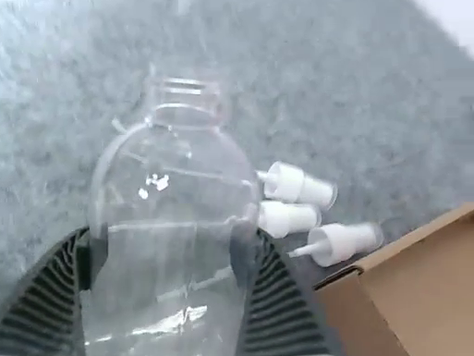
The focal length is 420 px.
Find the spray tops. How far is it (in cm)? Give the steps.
Location: (297, 206)
Endpoints: (288, 234), (291, 203)
Size in pixels = sqrt((291 - 288)**2 + (234 - 203)**2) = 31 px
Actual size ~ 1.9 cm
Depth = focal length * actual size / size in pixels = 420 * 1.9 / 31 = 25.7 cm
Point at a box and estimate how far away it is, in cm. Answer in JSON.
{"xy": [423, 294], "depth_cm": 25.6}
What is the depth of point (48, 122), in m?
0.257
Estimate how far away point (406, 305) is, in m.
0.251
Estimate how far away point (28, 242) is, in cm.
22.0
